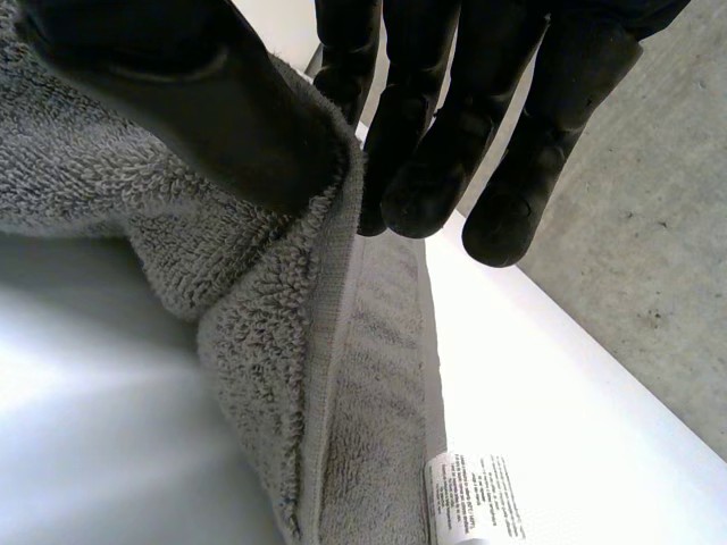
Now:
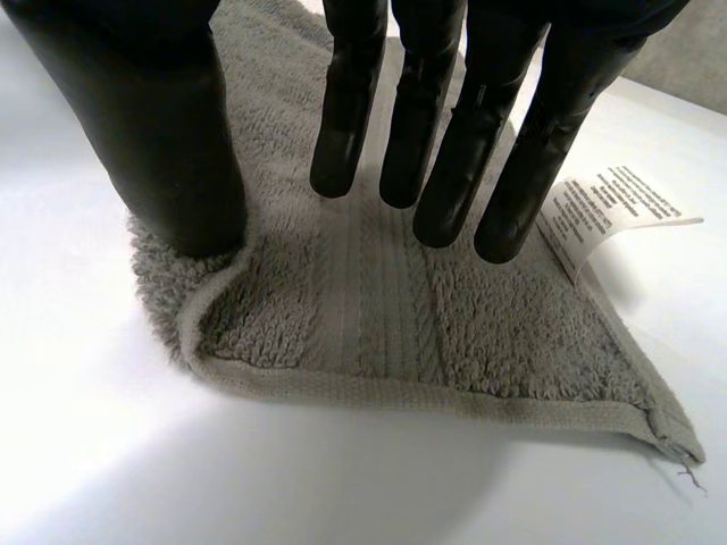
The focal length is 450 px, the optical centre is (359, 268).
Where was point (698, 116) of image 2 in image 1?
[545, 308]
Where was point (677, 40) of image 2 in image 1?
[546, 241]
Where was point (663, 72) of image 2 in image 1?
[532, 261]
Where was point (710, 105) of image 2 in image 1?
[558, 300]
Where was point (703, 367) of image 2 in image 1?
out of view
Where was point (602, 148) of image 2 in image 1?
[451, 321]
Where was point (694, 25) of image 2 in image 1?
[559, 235]
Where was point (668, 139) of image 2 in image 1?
[511, 325]
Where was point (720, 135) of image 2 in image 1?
[553, 332]
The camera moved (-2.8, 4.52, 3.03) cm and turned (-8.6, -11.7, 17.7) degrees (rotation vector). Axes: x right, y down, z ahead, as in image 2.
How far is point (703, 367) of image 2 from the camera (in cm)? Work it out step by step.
Same point in image 1: out of view, so can't triangulate
Depth ≈ 18.3 cm
